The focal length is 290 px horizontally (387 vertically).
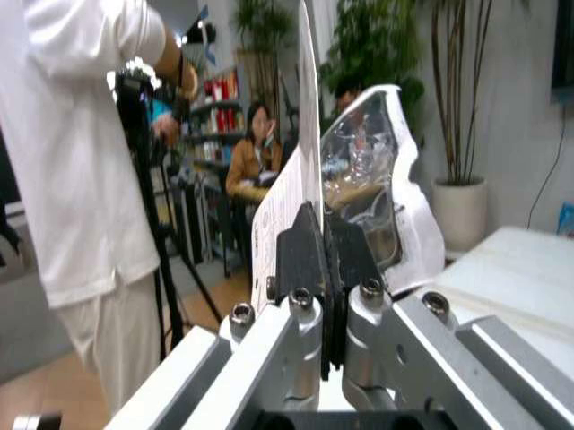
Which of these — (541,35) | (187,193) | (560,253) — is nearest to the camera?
(560,253)

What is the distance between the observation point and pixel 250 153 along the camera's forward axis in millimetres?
2352

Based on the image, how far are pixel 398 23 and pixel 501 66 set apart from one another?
2.583ft

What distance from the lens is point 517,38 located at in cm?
199.3

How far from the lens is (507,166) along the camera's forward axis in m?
2.212

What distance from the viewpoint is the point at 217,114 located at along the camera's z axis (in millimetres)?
2861

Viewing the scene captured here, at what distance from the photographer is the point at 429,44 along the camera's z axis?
7.640 feet

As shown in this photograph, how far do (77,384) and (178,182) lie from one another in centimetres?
165.5

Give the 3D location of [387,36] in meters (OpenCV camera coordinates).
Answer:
(0.869, -1.153, 2.439)

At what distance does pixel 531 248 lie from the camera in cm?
73.1

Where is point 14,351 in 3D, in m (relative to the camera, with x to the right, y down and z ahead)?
(-2.148, 0.797, 2.303)

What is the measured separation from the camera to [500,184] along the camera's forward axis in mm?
2277

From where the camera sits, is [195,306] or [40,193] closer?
[40,193]

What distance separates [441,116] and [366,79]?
2.236ft

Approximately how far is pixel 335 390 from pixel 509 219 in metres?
2.445

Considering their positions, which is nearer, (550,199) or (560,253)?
(560,253)

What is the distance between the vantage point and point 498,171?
7.459ft

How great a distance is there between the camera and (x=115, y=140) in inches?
32.66

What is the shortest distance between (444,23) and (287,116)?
201.0 centimetres

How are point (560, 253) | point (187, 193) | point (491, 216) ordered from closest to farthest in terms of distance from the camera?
point (560, 253) < point (491, 216) < point (187, 193)

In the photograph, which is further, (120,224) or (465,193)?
(465,193)

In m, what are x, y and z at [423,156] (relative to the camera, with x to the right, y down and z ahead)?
(1.300, -0.433, 2.697)

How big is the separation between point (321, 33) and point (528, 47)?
1.677m
